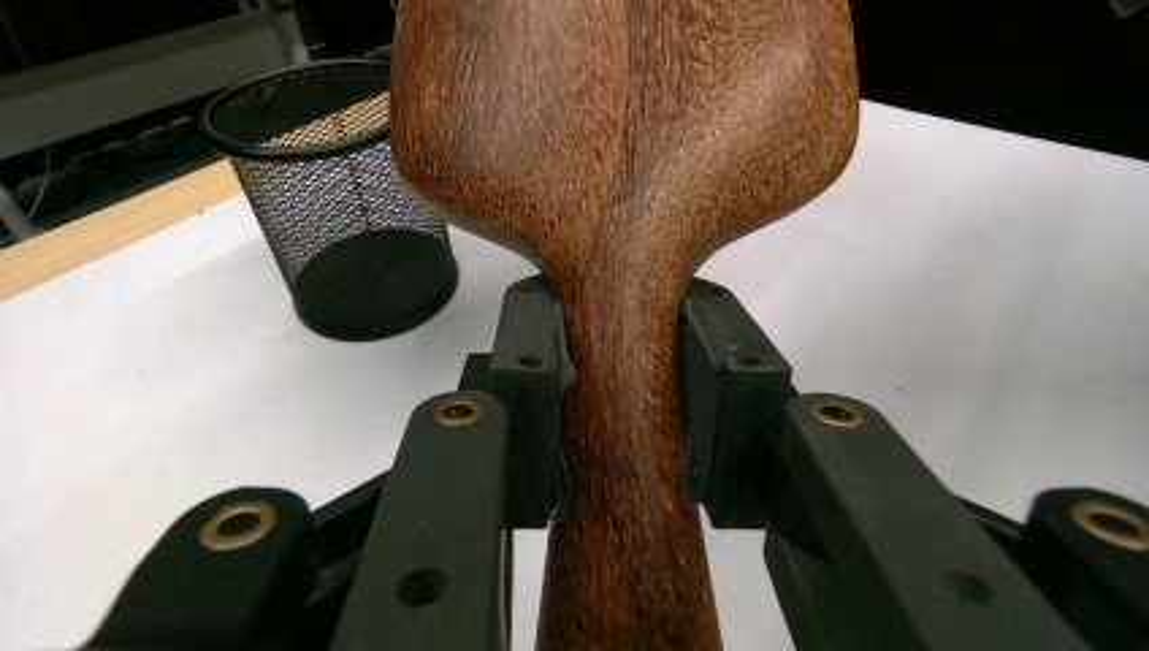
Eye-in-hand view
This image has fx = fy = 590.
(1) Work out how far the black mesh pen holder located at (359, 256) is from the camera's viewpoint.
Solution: 24.7 cm
